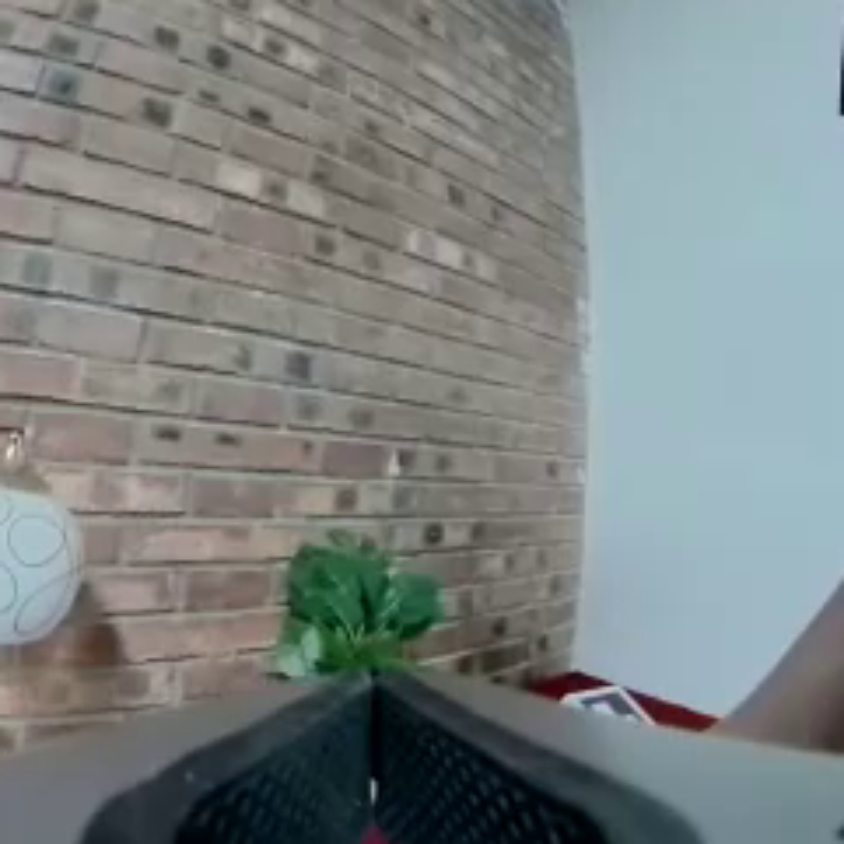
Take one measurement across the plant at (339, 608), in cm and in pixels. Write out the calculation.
Physical span ≈ 17.7 cm
Edge pixels: (287, 600), (433, 623)
Span in the image = √((433 − 287)² + (623 − 600)²) = 148 px
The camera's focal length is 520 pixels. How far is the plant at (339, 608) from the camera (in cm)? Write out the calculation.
Depth = focal length × physical span ÷ span in the image = 520 × 17.7 ÷ 148 = 62.2 cm
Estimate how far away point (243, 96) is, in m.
0.676
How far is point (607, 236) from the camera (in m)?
1.117
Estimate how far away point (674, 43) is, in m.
0.999
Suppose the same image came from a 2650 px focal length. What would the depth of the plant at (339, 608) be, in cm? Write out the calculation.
Depth = focal length × physical span ÷ span in the image = 2650 × 17.7 ÷ 148 = 316.9 cm
